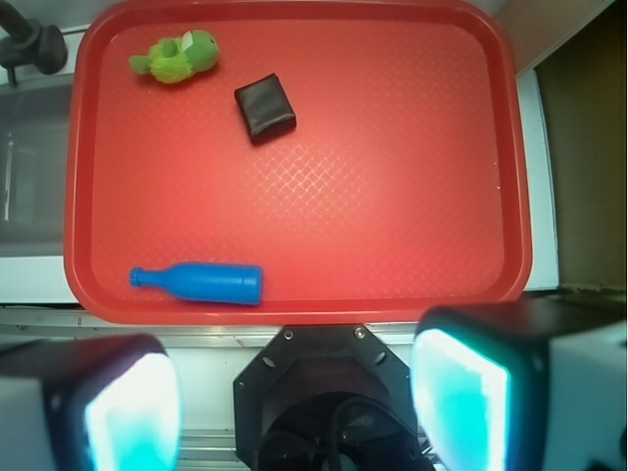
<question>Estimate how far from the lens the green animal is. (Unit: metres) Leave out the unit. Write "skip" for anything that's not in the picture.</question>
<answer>0.289</answer>
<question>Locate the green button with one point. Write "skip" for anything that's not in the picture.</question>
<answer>skip</answer>
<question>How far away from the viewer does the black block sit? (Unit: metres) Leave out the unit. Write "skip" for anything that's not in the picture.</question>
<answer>0.290</answer>
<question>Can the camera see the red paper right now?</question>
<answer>no</answer>
